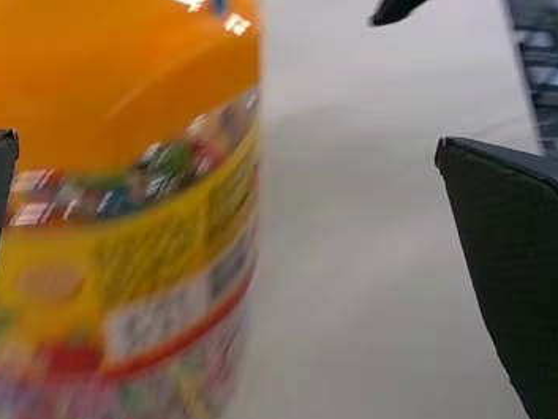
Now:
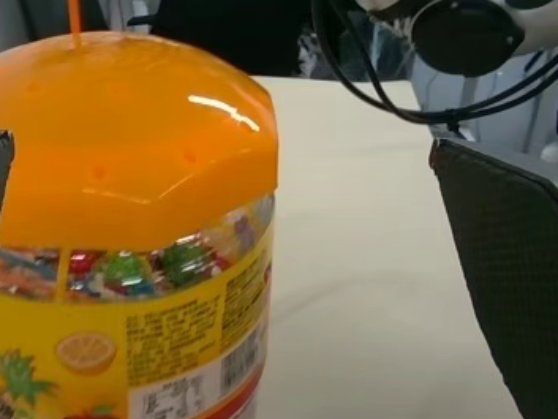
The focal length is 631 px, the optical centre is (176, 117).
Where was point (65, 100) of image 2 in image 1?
out of view
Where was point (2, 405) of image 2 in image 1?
out of view
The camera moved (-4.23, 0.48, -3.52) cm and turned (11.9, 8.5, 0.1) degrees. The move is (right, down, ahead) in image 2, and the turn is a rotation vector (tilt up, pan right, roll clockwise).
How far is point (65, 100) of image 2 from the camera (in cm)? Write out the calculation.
Match in image 1: out of view, so can't triangulate
Depth by eye ≈ 19.9 cm
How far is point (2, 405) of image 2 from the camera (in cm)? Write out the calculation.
Match in image 1: out of view, so can't triangulate
Depth by eye ≈ 21.3 cm
